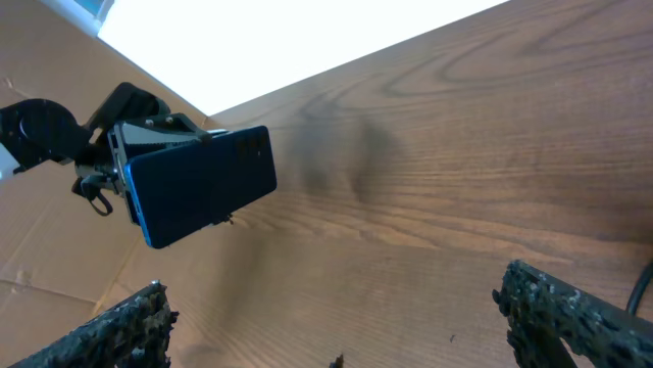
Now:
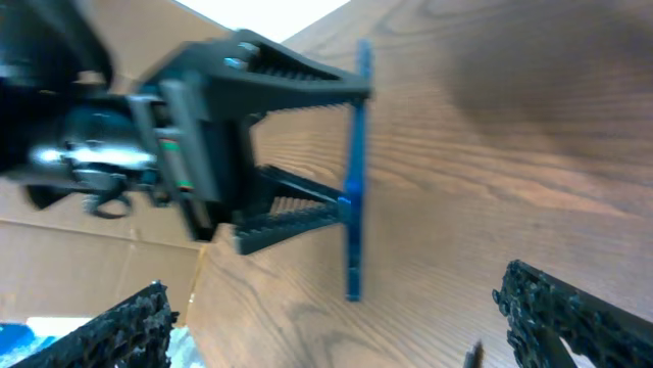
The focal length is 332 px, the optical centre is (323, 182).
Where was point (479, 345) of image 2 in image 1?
[340, 356]
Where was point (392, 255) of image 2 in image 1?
[285, 290]
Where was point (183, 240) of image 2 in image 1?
[77, 290]
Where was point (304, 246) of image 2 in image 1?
[208, 291]
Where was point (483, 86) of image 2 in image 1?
[364, 159]
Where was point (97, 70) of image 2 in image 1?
moved
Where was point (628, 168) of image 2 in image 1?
[440, 217]
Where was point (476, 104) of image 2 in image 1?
[359, 172]
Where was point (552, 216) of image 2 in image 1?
[397, 251]
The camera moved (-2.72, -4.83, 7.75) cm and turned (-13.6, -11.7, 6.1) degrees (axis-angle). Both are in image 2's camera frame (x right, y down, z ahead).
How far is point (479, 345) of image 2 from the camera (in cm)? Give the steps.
Same point in image 1: (340, 356)
Lens distortion: small
Corrected for the turn = (340, 356) rotated by (13.6, 11.7, -6.1) degrees = (419, 263)
Parallax in y = 263 − 345 = -82 px
Pixels from centre = 263 − 182 = 81 px
Depth = (focal length × move down − pixels from centre × move ahead) / parallax = (332 × (-4.83) − 81 × 7.75) / (-82) = (-1603.56 − 627.75) / (-82) = -2231.31 / (-82) = 27.2 cm
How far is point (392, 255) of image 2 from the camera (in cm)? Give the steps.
Same point in image 1: (285, 290)
Lens distortion: small
Corrected for the turn = (285, 290) rotated by (13.6, 11.7, -6.1) degrees = (360, 207)
Parallax in y = 207 − 255 = -48 px
Pixels from centre = 207 − 182 = 25 px
Depth = (focal length × move down − pixels from centre × move ahead) / parallax = (332 × (-4.83) − 25 × 7.75) / (-48) = (-1603.56 − 193.75) / (-48) = -1797.31 / (-48) = 37.4 cm
